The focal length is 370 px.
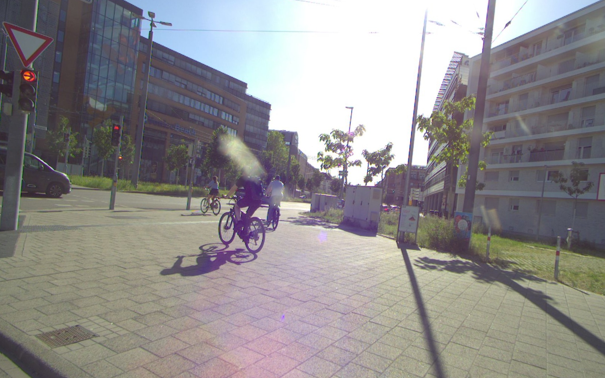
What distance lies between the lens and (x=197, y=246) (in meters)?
8.07

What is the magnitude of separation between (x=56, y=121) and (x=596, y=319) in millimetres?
73158

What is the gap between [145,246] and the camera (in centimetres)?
754

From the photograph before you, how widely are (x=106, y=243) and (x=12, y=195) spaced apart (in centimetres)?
1182

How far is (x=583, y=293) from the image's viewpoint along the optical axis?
6.77 meters

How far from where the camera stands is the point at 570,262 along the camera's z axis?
12.2 m

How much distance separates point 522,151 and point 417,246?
34231 millimetres

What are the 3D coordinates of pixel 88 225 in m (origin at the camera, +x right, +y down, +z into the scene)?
(-5.42, 0.90, 9.74)

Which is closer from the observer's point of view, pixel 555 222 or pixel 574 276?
pixel 574 276

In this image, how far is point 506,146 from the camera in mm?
41708

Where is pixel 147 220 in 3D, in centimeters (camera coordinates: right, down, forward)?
(-501, 98, 1228)

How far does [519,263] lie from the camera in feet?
34.1

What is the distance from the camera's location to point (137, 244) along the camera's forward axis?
25.0ft

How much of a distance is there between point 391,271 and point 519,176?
38893 millimetres

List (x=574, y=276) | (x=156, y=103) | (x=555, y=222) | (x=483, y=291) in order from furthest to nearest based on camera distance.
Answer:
1. (x=156, y=103)
2. (x=555, y=222)
3. (x=574, y=276)
4. (x=483, y=291)

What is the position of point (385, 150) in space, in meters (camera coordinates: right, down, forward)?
(7.11, -3.15, 31.50)

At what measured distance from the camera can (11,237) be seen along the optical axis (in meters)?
7.41

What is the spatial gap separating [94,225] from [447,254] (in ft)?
31.8

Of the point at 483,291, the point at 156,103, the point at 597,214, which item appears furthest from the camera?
the point at 156,103

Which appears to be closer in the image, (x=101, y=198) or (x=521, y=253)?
(x=521, y=253)

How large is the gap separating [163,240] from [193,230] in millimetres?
2082

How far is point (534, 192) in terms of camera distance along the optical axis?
36942 mm

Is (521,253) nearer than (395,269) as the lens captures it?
No
